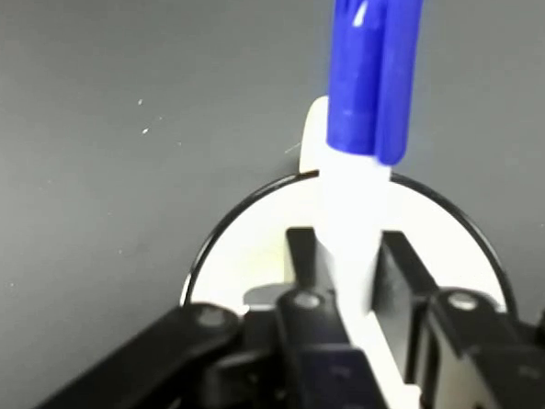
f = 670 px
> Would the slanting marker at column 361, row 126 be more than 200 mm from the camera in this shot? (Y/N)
N
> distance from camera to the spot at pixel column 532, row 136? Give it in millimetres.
294 mm
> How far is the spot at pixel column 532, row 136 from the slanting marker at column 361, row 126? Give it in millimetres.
175 mm
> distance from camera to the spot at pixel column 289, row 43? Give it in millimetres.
293 mm
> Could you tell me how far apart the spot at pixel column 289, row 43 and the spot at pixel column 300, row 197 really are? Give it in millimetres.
121 mm
